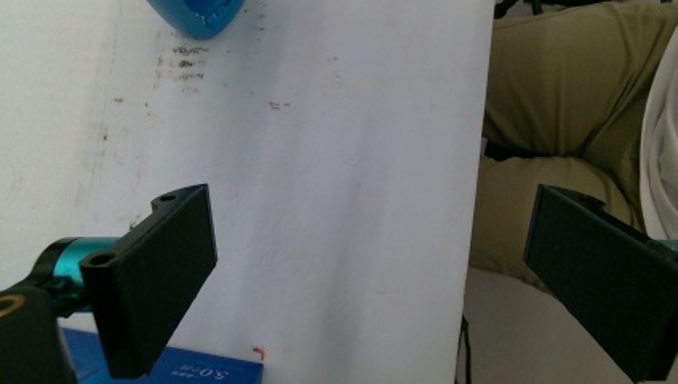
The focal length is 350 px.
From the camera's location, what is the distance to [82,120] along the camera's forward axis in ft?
0.90

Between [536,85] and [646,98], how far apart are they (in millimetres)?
111

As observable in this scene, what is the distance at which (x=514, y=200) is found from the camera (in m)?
0.40

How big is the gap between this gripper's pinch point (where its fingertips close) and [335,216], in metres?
0.15

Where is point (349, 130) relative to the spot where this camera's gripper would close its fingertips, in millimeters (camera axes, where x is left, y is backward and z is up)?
(2, -156, 55)

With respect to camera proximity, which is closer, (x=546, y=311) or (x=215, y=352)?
(x=215, y=352)

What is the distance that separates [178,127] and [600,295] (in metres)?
0.28

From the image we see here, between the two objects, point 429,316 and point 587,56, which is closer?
point 429,316

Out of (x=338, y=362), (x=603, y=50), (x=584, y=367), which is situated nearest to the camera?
(x=338, y=362)

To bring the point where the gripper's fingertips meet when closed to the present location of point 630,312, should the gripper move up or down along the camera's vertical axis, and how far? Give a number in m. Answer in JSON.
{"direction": "down", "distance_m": 0.017}

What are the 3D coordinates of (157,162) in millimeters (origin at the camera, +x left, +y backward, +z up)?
(143, -271, 23)

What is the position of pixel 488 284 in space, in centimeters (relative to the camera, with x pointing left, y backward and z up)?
(-36.5, -84.6, -22.4)

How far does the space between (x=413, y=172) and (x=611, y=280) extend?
19.6 cm

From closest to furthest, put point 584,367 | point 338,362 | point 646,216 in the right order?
point 338,362, point 646,216, point 584,367

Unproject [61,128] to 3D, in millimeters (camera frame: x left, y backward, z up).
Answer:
(222, -275, 51)

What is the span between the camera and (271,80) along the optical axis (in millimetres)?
274

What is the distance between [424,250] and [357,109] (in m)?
0.12

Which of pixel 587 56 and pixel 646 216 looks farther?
pixel 587 56

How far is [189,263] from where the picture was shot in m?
0.09

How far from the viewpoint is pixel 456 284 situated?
0.26 meters

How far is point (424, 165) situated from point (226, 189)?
0.15 m

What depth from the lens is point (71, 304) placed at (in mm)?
68

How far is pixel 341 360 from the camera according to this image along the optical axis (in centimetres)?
25.6

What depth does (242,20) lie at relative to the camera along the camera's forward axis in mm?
279

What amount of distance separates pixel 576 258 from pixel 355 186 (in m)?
0.19

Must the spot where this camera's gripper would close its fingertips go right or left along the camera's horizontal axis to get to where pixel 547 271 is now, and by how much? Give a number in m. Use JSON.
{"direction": "right", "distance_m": 0.046}

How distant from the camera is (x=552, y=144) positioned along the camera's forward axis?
17.22 inches
